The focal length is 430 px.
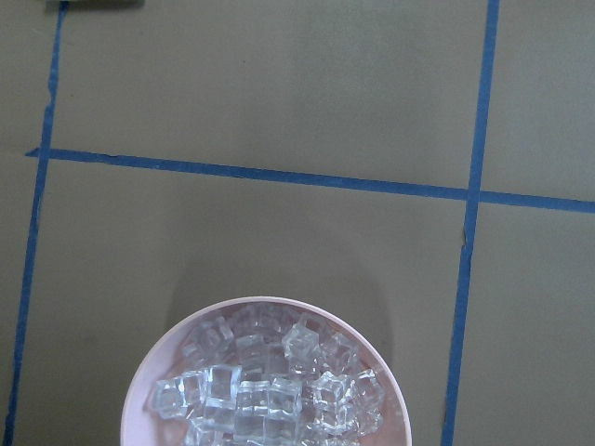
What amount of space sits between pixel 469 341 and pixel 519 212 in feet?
0.40

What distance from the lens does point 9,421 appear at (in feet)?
1.34

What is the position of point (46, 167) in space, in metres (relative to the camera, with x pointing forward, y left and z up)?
(0.413, 0.243, 0.052)

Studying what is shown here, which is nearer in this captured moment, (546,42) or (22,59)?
(546,42)

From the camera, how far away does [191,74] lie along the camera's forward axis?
40.5cm

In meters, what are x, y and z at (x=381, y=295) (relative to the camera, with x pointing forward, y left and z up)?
(0.385, -0.074, -0.066)

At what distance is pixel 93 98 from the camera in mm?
412

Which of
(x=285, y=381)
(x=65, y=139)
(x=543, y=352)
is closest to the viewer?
(x=285, y=381)

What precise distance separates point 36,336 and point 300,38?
14.81 inches

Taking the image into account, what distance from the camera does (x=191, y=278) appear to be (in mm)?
399

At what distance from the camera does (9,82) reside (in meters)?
0.42

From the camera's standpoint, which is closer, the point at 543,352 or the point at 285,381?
the point at 285,381

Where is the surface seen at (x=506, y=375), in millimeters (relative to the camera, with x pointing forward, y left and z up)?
(374, -181, -135)

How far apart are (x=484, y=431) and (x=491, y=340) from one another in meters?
0.08

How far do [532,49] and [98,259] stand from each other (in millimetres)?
440

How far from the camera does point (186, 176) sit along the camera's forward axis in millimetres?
402

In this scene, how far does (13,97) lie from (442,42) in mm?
411

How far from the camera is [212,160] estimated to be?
401mm

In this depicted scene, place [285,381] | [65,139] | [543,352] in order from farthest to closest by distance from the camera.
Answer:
[65,139] → [543,352] → [285,381]

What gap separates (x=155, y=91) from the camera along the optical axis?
1.335 feet

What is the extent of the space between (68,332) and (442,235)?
1.176 feet

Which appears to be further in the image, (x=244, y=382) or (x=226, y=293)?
(x=226, y=293)

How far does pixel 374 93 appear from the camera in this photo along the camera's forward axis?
39.0cm
